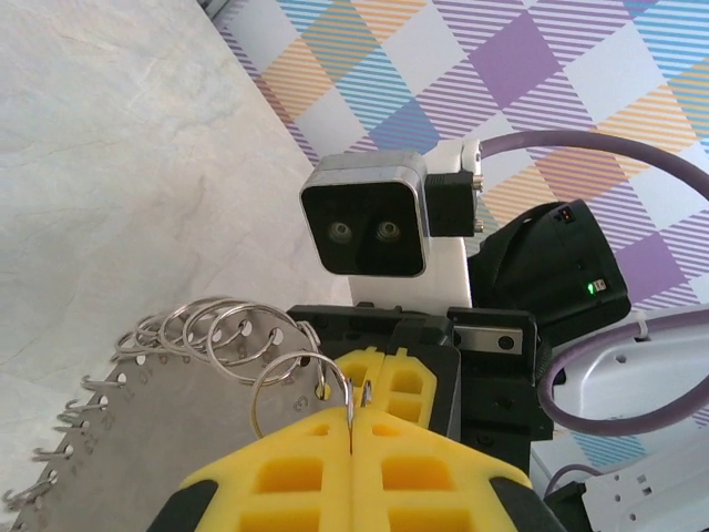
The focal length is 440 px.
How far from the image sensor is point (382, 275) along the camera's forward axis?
16.4 centimetres

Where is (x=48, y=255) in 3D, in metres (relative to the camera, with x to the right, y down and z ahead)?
(-0.184, -0.007, 0.265)

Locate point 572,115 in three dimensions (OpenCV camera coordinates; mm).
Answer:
(303, -205, 584)

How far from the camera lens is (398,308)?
185 millimetres

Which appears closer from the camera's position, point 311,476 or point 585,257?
point 311,476

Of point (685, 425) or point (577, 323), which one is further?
point (685, 425)

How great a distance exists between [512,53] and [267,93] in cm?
36.9

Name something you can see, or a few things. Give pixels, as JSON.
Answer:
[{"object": "flat silver loop-rimmed metal keyring", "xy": [183, 412]}]

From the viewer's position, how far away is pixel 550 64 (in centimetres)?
57.0

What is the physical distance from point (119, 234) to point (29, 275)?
7.2 cm

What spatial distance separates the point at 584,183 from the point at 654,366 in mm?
431

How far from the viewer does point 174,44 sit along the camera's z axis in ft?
1.639

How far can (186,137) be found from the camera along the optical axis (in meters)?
0.432

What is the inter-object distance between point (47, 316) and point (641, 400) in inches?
13.79

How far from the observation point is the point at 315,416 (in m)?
0.085

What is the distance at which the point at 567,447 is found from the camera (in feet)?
2.512

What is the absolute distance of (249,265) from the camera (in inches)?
16.26

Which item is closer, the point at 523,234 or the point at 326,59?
the point at 523,234
